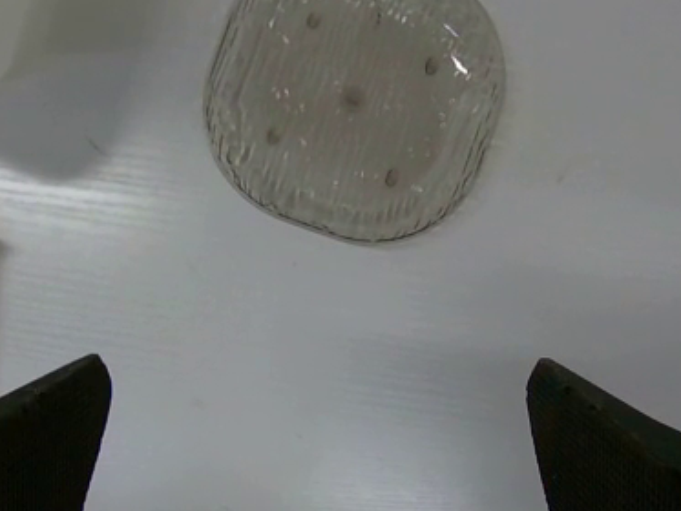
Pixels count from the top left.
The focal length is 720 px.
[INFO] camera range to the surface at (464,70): 15.1 inches
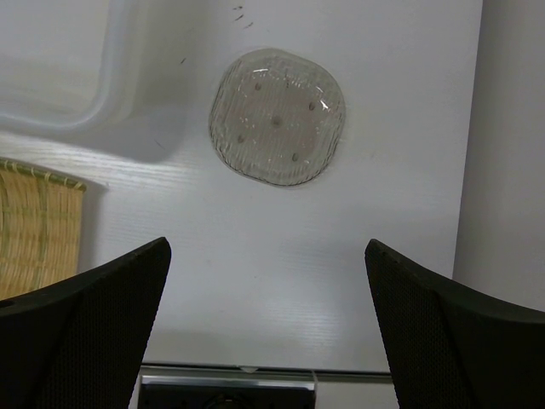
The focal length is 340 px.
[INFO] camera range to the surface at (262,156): 15.2 inches
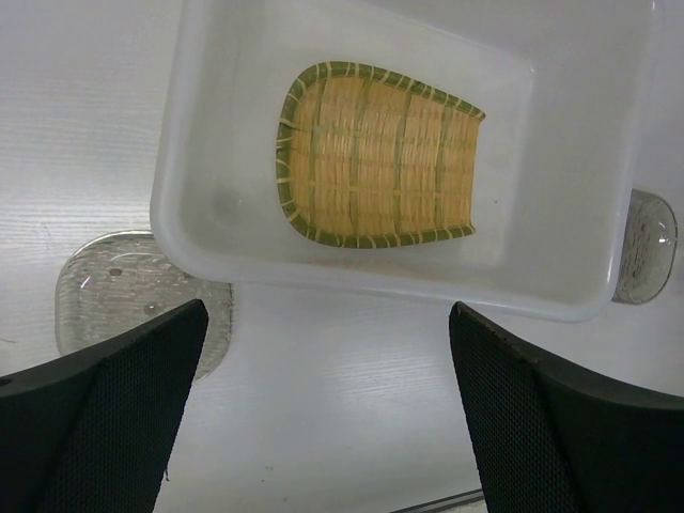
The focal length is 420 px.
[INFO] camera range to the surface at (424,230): 16.9 inches
